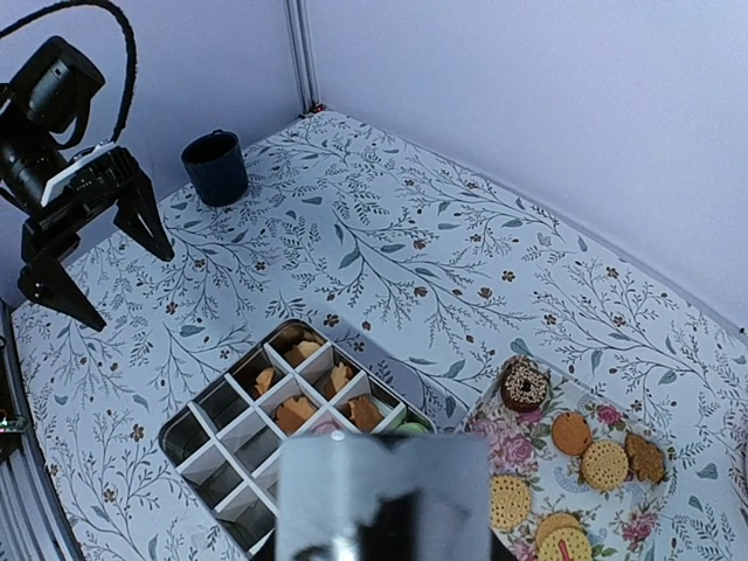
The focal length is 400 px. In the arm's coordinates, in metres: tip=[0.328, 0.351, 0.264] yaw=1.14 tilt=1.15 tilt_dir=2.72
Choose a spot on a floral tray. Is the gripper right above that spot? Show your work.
Floral tray: at (620, 519)
Where the gripper would land: (394, 537)
Gap right in the picture ≈ 0.206 m
Gap up in the picture ≈ -0.017 m, ignoring height (the point only appears above the landing spot because of the viewpoint)
Picture right, in the arm's axes = (cos(yaw), sin(yaw)) = (cos(1.14), sin(1.14)) = (0.418, 0.909)
Picture up, in the arm's axes = (-sin(yaw), cos(yaw)) = (-0.909, 0.418)
Move = gap right × picture right + gap up × picture up = 0.206 × (0.418, 0.909) + (-0.017) × (-0.909, 0.418) = (0.102, 0.180) m
New position = tip + move = (0.328, 0.351) + (0.102, 0.180) = (0.430, 0.531) m
Length of the move = √(0.102² + 0.180²) = 0.207 m
Lined up (within 0.02 m)? 0.207 ≥ 0.02, so no
